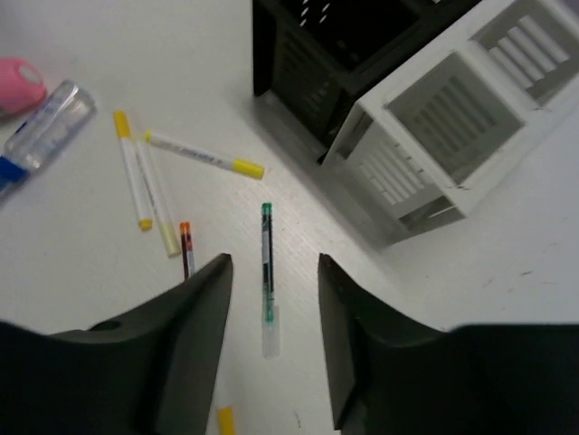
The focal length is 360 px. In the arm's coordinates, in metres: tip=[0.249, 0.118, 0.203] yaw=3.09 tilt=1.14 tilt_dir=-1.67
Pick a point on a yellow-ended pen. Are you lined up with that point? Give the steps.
Yellow-ended pen: pixel (242, 167)
Where the gripper would land if it went straight down: (263, 290)
Error right in the image ≈ -0.024 m
Error up in the image ≈ 0.119 m
Image right, in the arm's axes = (cos(yaw), sin(yaw)) = (cos(3.09), sin(3.09)) = (-0.999, 0.052)
Image up, in the arm's axes = (-sin(yaw), cos(yaw)) = (-0.052, -0.999)
Move = error right * image right + error up * image up = -0.024 * (-0.999, 0.052) + 0.119 * (-0.052, -0.999) = (0.018, -0.120) m
Goal = tip + move = (0.249, 0.118) + (0.018, -0.120) = (0.267, -0.002) m
Length of the move = sqrt(0.018^2 + (-0.120)^2) = 0.121 m
Lined up (within 0.02 m)? 0.121 >= 0.02, so no
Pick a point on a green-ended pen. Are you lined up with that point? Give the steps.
Green-ended pen: pixel (270, 323)
Where the gripper would land if it went straight down: (263, 290)
Error right in the image ≈ 0.007 m
Error up in the image ≈ -0.031 m
Image right, in the arm's axes = (cos(yaw), sin(yaw)) = (cos(3.09), sin(3.09)) = (-0.999, 0.052)
Image up, in the arm's axes = (-sin(yaw), cos(yaw)) = (-0.052, -0.999)
Move = error right * image right + error up * image up = 0.007 * (-0.999, 0.052) + (-0.031) * (-0.052, -0.999) = (-0.005, 0.031) m
Goal = tip + move = (0.249, 0.118) + (-0.005, 0.031) = (0.244, 0.149) m
Length of the move = sqrt((-0.005)^2 + 0.031^2) = 0.031 m
Lined up (within 0.02 m)? 0.031 >= 0.02, so no
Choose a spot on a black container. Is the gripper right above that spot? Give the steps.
Black container: pixel (322, 52)
Where the gripper would land if it went straight down: (263, 290)
Error right in the image ≈ 0.034 m
Error up in the image ≈ 0.156 m
Image right, in the arm's axes = (cos(yaw), sin(yaw)) = (cos(3.09), sin(3.09)) = (-0.999, 0.052)
Image up, in the arm's axes = (-sin(yaw), cos(yaw)) = (-0.052, -0.999)
Move = error right * image right + error up * image up = 0.034 * (-0.999, 0.052) + 0.156 * (-0.052, -0.999) = (-0.042, -0.154) m
Goal = tip + move = (0.249, 0.118) + (-0.042, -0.154) = (0.207, -0.036) m
Length of the move = sqrt((-0.042)^2 + (-0.154)^2) = 0.160 m
Lined up (within 0.02 m)? 0.160 >= 0.02, so no
